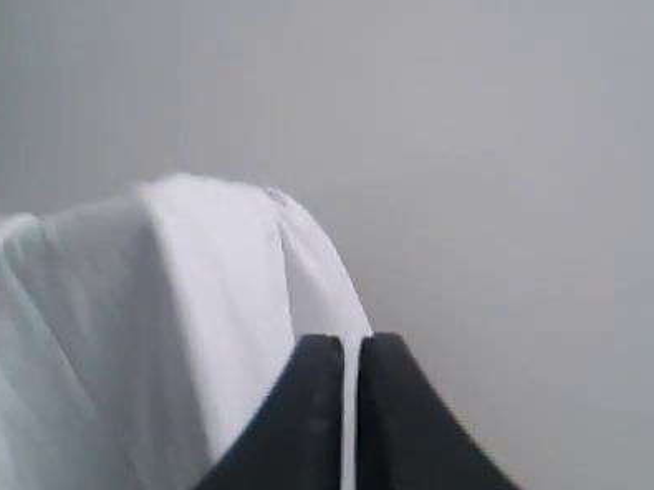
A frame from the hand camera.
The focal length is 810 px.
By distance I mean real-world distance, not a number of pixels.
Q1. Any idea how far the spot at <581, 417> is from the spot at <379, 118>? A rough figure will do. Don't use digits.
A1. Two hundred ninety-four millimetres

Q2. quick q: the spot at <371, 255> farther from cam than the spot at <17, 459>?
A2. Yes

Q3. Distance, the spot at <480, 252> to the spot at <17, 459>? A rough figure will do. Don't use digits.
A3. Three hundred eighty-six millimetres

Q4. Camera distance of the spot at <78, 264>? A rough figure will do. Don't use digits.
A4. Four hundred twenty-nine millimetres

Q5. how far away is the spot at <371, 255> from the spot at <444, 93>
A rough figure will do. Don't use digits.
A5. One hundred fifty-one millimetres

